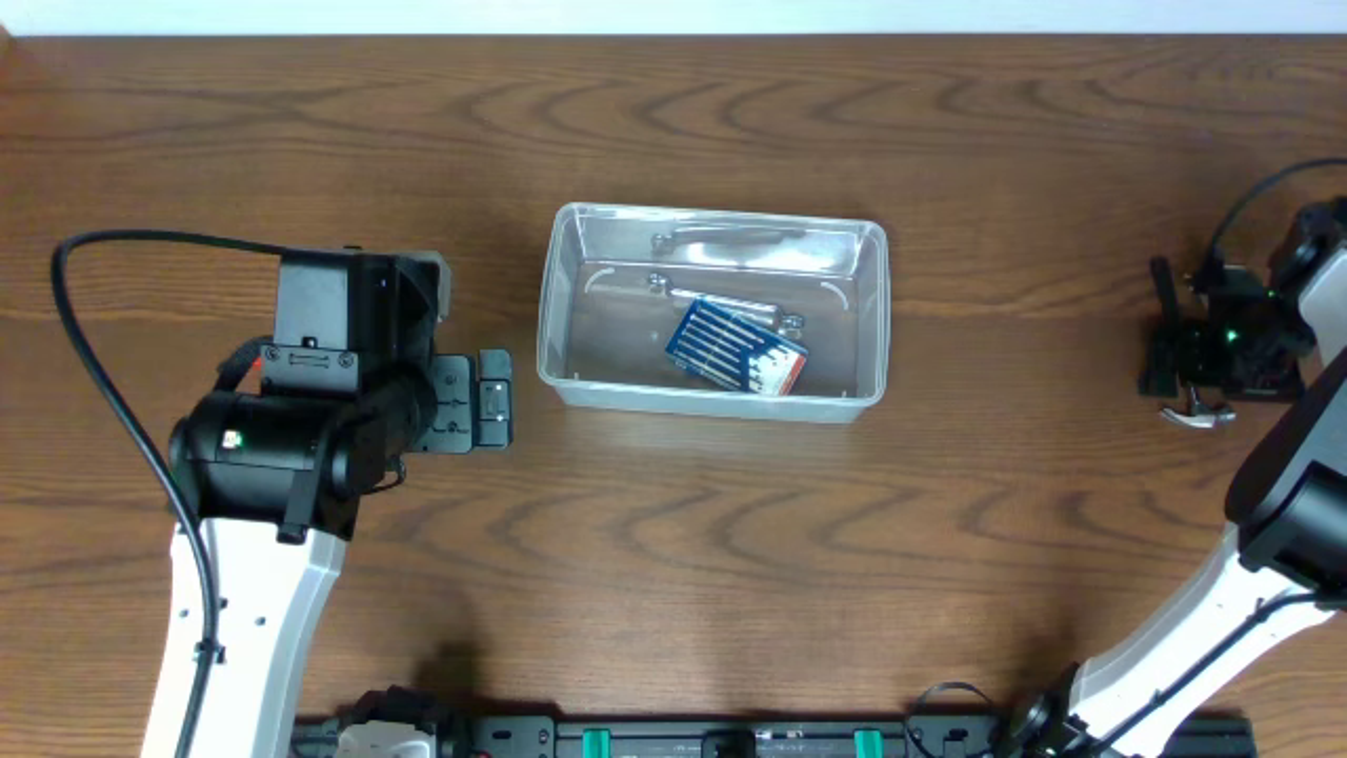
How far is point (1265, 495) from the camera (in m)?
0.526
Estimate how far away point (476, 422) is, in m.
0.636
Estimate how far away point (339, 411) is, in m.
0.447
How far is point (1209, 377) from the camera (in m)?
0.841
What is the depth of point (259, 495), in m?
0.429
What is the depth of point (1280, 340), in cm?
76.1
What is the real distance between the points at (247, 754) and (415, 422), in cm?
22.1
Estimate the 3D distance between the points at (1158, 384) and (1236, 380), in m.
0.061
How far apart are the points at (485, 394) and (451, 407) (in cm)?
2.7
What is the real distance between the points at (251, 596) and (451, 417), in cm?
21.5
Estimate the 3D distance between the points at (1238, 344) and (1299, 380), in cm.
8.7
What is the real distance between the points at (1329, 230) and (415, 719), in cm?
74.7
